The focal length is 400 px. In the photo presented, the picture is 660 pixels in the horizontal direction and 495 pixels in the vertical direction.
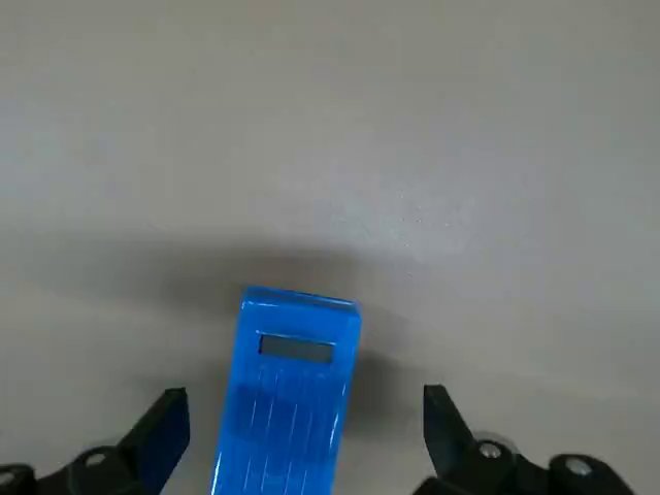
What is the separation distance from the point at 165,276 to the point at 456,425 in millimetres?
151

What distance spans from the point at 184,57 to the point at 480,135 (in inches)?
6.04

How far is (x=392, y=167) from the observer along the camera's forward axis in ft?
0.657

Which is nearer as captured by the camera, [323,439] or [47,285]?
[323,439]

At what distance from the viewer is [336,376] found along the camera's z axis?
168 millimetres

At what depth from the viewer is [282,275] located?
0.200 metres

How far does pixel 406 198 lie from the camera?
0.200m

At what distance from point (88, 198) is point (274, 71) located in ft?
0.369

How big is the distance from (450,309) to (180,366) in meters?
0.138

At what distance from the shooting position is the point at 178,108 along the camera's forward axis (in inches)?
7.79

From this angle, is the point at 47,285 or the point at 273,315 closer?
the point at 273,315

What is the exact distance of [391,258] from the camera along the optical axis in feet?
0.658

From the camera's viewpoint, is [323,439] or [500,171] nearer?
[323,439]

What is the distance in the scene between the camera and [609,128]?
0.662ft

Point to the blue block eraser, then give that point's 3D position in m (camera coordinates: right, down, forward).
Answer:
[289, 388], at (-0.018, 0.058, 0.167)

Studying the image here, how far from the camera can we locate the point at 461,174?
0.201 m

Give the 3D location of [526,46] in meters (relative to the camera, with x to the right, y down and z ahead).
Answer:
(0.099, -0.103, 0.201)

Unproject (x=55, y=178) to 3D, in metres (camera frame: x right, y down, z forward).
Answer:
(-0.137, -0.035, 0.197)
